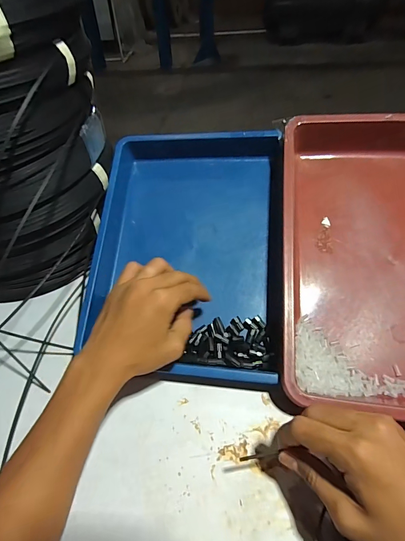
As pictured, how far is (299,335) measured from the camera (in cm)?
37.7

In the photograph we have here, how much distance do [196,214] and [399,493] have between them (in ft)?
1.115

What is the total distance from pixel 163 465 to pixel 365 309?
0.904ft

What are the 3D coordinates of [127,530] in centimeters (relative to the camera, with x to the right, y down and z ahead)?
(-6.4, 21.9, 28.4)

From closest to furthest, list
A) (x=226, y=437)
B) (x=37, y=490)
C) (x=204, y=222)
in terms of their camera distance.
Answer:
(x=37, y=490) → (x=226, y=437) → (x=204, y=222)

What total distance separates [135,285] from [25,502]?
0.177 m

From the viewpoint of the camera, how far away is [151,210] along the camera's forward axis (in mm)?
456

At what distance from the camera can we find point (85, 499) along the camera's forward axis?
0.296m

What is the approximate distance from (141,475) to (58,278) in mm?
280

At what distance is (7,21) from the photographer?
262 millimetres

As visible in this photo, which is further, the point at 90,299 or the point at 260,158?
the point at 260,158

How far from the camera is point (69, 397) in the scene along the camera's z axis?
0.271 metres

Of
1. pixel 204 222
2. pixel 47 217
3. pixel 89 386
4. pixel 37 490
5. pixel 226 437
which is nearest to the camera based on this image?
pixel 37 490

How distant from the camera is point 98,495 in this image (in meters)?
0.299

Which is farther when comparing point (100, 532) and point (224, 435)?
point (224, 435)

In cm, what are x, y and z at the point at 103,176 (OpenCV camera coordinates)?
(-13.4, -12.5, 44.3)

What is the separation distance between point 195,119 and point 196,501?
234.8 cm

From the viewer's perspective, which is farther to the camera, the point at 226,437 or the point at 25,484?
the point at 226,437

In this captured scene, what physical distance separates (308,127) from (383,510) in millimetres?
413

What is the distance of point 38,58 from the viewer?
0.306 metres

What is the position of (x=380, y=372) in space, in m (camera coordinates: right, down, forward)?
(0.189, 0.109, 0.372)

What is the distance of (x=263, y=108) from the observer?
7.267 ft

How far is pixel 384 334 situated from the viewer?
387 mm
